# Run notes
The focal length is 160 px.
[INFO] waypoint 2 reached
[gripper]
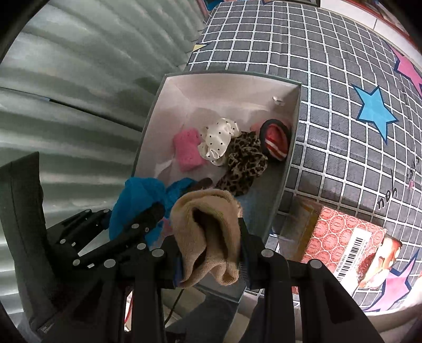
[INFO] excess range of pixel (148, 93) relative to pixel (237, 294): 60.8 centimeters.
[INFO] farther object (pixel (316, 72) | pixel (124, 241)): Pixel (316, 72).
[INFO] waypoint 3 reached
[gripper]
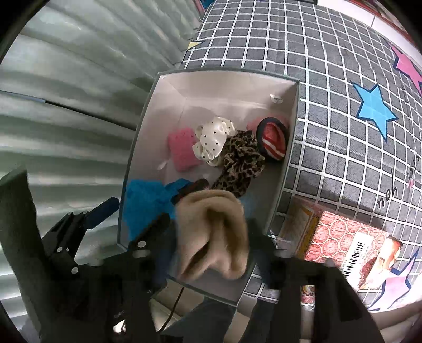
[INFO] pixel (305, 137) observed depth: 22.2 centimeters.
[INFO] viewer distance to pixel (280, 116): 23.3 centimeters.
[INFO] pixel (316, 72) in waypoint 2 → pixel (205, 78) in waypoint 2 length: 22.1 centimeters.
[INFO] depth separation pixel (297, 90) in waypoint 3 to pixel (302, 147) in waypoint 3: 8.1 centimeters.
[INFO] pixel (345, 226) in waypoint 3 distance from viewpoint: 8.3 centimeters.
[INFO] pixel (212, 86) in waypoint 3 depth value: 22.2 centimeters.
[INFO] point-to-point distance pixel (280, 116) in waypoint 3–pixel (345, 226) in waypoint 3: 20.3 centimeters.
